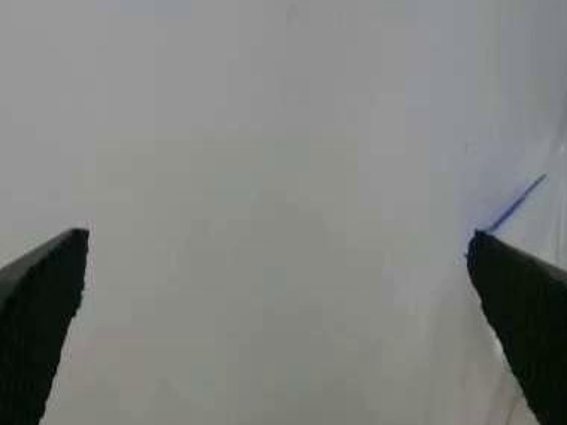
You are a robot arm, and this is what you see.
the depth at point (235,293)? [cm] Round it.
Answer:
42
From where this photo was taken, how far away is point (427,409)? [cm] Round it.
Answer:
45
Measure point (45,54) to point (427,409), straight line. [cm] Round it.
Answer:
41
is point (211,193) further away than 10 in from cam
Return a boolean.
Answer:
True
